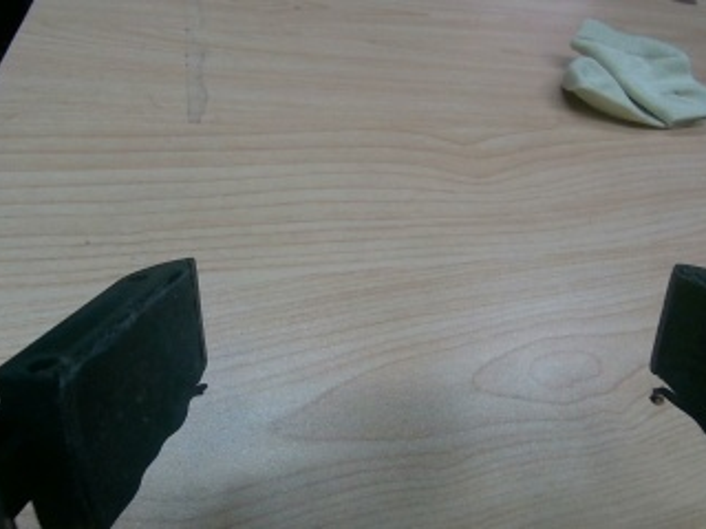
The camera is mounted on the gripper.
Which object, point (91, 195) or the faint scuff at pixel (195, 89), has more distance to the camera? The faint scuff at pixel (195, 89).
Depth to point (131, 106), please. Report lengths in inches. 8.3 inches.
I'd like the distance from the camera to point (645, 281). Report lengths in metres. 0.174 metres.
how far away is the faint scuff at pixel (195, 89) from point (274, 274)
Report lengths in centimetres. 12.1 centimetres.
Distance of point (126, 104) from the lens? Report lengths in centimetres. 21.2 centimetres.
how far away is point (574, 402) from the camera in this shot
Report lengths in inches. 5.3 inches.
